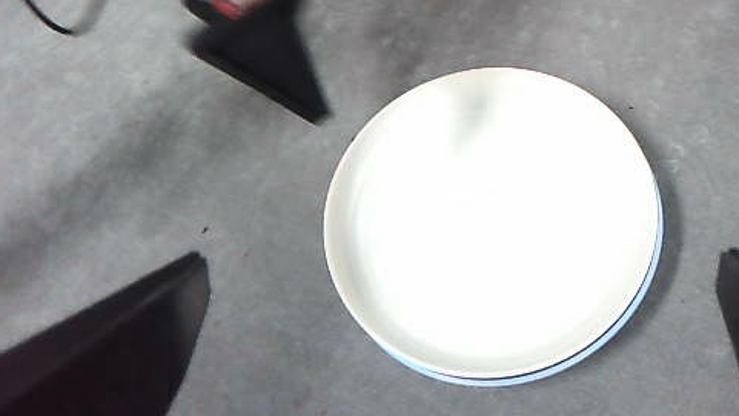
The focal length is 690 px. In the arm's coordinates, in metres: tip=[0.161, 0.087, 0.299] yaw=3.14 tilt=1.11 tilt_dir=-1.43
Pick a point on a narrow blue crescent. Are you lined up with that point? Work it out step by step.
Narrow blue crescent: pixel (653, 269)
Where the gripper would land if it went straight down: below the picture
Gap right in the picture ≈ 0.039 m
Gap up in the picture ≈ 0.128 m
Picture right, in the arm's axes = (cos(yaw), sin(yaw)) = (cos(3.14), sin(3.14)) = (-1.000, 0.002)
Picture up, in the arm's axes = (-sin(yaw), cos(yaw)) = (-0.002, -1.000)
Move = gap right × picture right + gap up × picture up = 0.039 × (-1.000, 0.002) + 0.128 × (-0.002, -1.000) = (-0.039, -0.128) m
New position = tip + move = (0.161, 0.087) + (-0.039, -0.128) = (0.122, -0.041) m
Distance to move = √((-0.039)² + (-0.128)²) = 0.134 m
Lined up (within 0.02 m)? 0.134 ≥ 0.02, so no
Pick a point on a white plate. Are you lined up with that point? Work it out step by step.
White plate: pixel (493, 218)
Where the gripper would land if it went straight down: below the picture
Gap right in the picture ≈ -0.052 m
Gap up in the picture ≈ 0.180 m
Picture right, in the arm's axes = (cos(yaw), sin(yaw)) = (cos(3.14), sin(3.14)) = (-1.000, 0.002)
Picture up, in the arm's axes = (-sin(yaw), cos(yaw)) = (-0.002, -1.000)
Move = gap right × picture right + gap up × picture up = -0.052 × (-1.000, 0.002) + 0.180 × (-0.002, -1.000) = (0.052, -0.180) m
New position = tip + move = (0.161, 0.087) + (0.052, -0.180) = (0.213, -0.093) m
Distance to move = √(0.052² + (-0.180)²) = 0.187 m
Lined up (within 0.02 m)? 0.187 ≥ 0.02, so no
